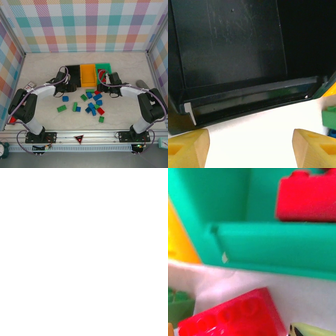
fingertip advance needed to reach the red brick at pixel [232, 326]: 1.8 cm
gripper advance to level with the green bin at pixel [220, 192]: 3.4 cm
fingertip-to-green bin at pixel [220, 192] lateral offset: Left by 0.5 cm
